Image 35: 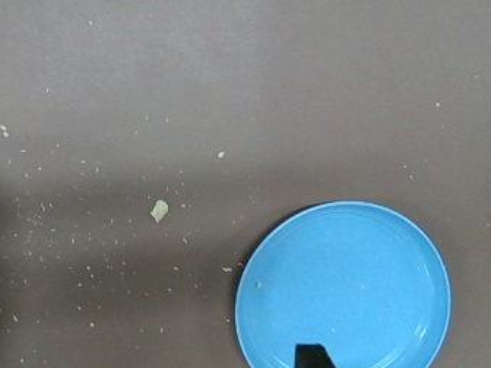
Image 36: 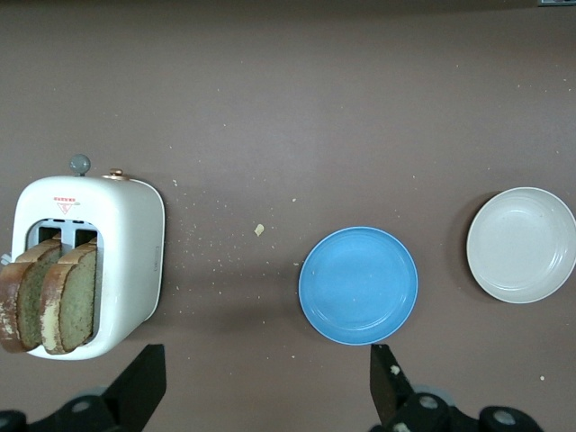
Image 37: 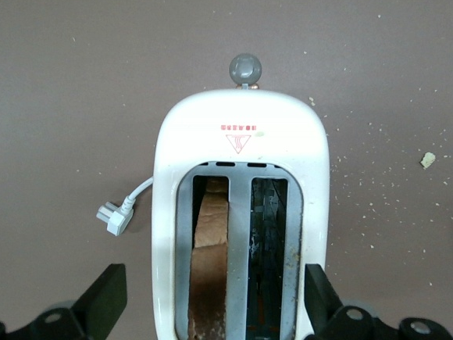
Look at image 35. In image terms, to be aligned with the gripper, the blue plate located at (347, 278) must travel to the left.
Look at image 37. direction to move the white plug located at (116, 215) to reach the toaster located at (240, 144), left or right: right
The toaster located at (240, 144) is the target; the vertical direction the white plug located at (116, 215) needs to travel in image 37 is up.
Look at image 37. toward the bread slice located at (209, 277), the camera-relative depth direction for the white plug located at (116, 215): closer
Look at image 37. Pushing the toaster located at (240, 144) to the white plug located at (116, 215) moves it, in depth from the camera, farther
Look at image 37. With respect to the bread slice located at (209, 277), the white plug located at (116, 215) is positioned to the left in the frame.
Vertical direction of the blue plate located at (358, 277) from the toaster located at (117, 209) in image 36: down
